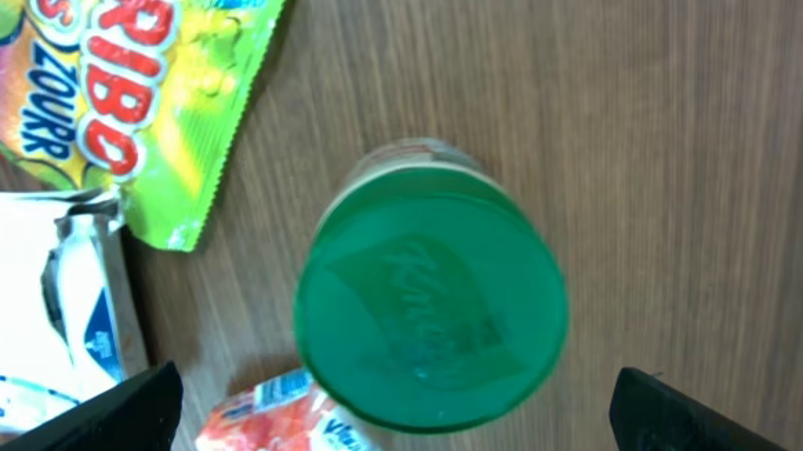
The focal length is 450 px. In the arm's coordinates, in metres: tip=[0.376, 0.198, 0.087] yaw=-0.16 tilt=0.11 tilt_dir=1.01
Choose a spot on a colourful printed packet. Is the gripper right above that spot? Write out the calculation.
Colourful printed packet: at (111, 62)
Where the gripper would land: (393, 346)
Gap right in the image: about -0.093 m
Gap up in the image: about 0.066 m
Image right, in the arm's axes = (cos(yaw), sin(yaw)) = (cos(-0.16), sin(-0.16)) = (0.987, -0.159)
Image up, in the arm's axes = (-sin(yaw), cos(yaw)) = (0.159, 0.987)
Move = gap right * image right + gap up * image up = -0.093 * (0.987, -0.159) + 0.066 * (0.159, 0.987) = (-0.081, 0.080) m
Goal = tip + move = (0.376, 0.198) + (-0.081, 0.080) = (0.295, 0.278) m
Distance to move = sqrt((-0.081)^2 + 0.080^2) = 0.114 m
Lined up (within 0.02 m)? 0.114 >= 0.02, so no
